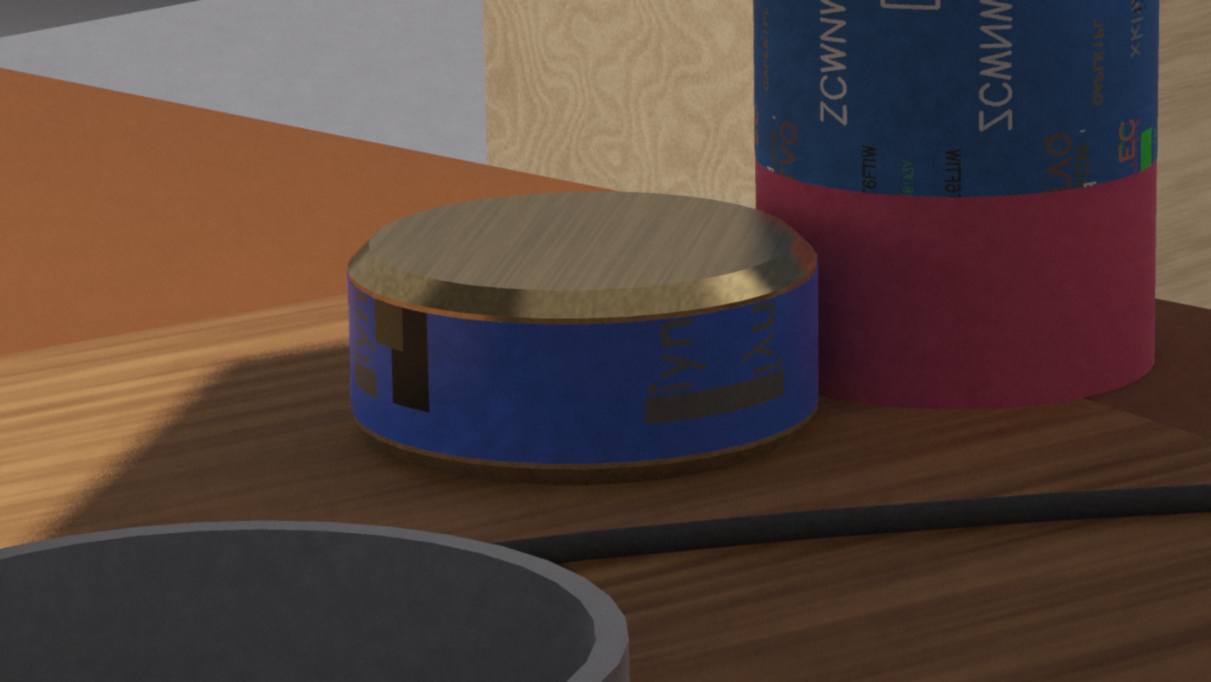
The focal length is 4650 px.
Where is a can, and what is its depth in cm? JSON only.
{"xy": [583, 337], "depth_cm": 80.1}
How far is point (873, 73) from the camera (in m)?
0.843
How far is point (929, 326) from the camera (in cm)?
85.1
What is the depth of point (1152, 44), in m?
0.862
